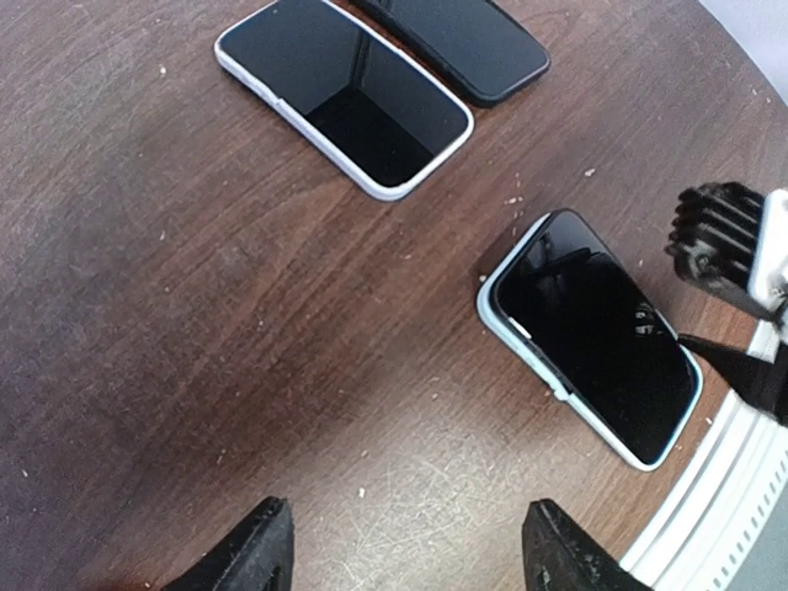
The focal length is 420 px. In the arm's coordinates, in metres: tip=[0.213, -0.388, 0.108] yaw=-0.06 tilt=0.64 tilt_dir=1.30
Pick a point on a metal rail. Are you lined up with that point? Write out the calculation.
Metal rail: at (727, 493)
Going straight down, the gripper lands at: (376, 458)
Gap right in the image: about 0.250 m
Gap up in the image: about -0.052 m
Image right, in the arm's axes = (cos(yaw), sin(yaw)) = (cos(-0.06), sin(-0.06)) = (0.998, -0.060)
Image up, in the arm's axes = (-sin(yaw), cos(yaw)) = (0.060, 0.998)
Move = gap right * image right + gap up * image up = 0.250 * (0.998, -0.060) + (-0.052) * (0.060, 0.998) = (0.246, -0.067) m
Goal = tip + move = (0.213, -0.388) + (0.246, -0.067) = (0.459, -0.455) m
Length of the move = sqrt(0.246^2 + (-0.067)^2) = 0.255 m
Lined up (within 0.02 m)? 0.255 >= 0.02, so no
